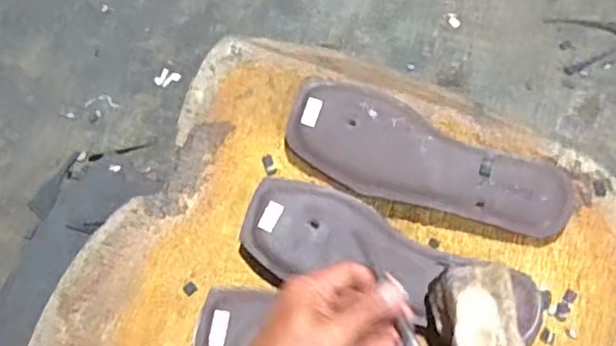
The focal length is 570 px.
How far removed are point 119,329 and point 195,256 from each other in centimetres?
8.5

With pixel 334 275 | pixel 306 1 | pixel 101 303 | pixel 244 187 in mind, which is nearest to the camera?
pixel 334 275

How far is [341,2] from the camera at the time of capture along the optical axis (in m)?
0.702

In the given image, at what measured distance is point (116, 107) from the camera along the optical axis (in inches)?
25.69

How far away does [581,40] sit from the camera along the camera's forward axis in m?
0.671

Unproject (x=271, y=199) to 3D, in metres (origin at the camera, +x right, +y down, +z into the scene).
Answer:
(-0.031, 0.023, 0.495)

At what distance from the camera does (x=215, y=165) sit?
52.0 centimetres

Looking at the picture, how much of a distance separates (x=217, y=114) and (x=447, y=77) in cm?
28.0

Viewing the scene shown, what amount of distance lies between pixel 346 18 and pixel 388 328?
40.6 centimetres

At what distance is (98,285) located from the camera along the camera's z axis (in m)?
0.473

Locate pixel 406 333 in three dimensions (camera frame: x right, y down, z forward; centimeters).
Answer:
(7.2, 11.7, 41.9)

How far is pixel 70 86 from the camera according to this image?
664 mm

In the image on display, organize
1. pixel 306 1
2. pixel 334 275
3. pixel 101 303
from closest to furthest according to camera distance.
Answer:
pixel 334 275 < pixel 101 303 < pixel 306 1

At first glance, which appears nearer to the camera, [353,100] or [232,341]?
[232,341]

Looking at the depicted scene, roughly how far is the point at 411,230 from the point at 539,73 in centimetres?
27.8

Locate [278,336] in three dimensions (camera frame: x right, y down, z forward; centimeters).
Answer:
(-2.0, 11.0, 38.4)

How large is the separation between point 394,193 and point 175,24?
36.2 centimetres

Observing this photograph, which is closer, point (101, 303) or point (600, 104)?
point (101, 303)

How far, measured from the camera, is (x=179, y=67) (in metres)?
0.675

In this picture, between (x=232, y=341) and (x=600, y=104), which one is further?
(x=600, y=104)

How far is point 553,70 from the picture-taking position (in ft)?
2.160

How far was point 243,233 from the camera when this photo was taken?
1.613ft

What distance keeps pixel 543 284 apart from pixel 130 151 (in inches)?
17.01
